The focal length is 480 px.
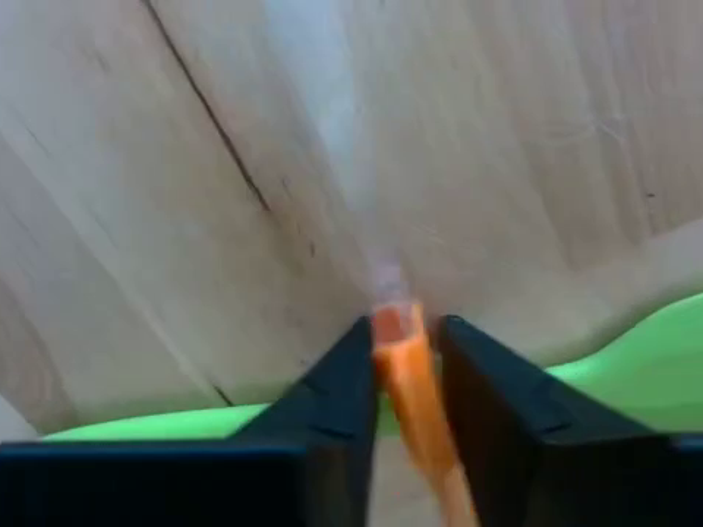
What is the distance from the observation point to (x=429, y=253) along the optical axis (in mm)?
91

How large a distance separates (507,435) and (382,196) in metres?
0.045

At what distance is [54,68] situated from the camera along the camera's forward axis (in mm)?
79

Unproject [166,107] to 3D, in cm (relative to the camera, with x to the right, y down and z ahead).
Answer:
(-3.1, -2.6, 8.1)

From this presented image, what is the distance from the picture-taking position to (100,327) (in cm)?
9.8

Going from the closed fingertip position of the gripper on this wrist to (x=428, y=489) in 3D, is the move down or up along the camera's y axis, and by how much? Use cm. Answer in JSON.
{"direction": "down", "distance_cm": 3.5}

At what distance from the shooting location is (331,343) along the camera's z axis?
3.87 inches

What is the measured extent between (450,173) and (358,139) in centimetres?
1.8

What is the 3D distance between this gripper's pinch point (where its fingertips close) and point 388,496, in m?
0.039

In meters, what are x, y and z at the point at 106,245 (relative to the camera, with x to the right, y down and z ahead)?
(-0.046, -0.003, 0.091)

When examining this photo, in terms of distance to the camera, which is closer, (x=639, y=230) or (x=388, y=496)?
(x=639, y=230)

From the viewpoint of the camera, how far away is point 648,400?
0.101 meters

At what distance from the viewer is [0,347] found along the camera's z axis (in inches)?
3.93

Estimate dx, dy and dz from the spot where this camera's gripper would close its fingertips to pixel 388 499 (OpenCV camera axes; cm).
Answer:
(-0.7, 3.9, 0.5)

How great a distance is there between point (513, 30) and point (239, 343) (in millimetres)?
77

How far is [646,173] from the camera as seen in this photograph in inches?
3.32

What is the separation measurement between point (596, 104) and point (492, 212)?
0.025 meters

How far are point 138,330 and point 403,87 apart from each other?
0.070 m

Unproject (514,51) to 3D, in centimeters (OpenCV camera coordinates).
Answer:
(2.7, -3.5, 7.7)

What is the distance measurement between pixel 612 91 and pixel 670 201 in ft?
0.080

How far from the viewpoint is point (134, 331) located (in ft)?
0.321

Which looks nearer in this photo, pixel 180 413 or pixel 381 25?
pixel 381 25

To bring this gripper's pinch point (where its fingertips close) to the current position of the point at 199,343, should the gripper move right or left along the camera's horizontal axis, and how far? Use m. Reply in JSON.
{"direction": "left", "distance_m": 0.047}

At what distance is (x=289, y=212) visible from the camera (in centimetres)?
8.8
